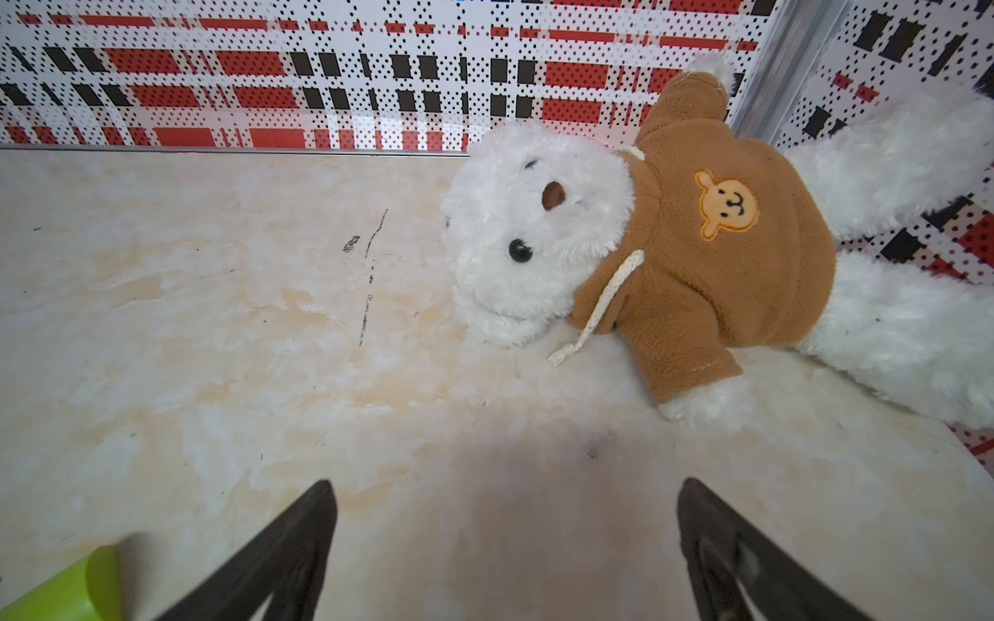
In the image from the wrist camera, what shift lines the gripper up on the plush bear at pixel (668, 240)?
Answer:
9.0 centimetres right, then 3.4 centimetres up
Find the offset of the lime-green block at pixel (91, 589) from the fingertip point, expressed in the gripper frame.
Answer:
15.2 centimetres left, then 5.7 centimetres down, then 0.8 centimetres forward
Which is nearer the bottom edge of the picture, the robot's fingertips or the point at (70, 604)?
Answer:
the point at (70, 604)
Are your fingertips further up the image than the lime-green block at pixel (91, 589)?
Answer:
yes
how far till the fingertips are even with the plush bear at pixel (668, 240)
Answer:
12.1 centimetres
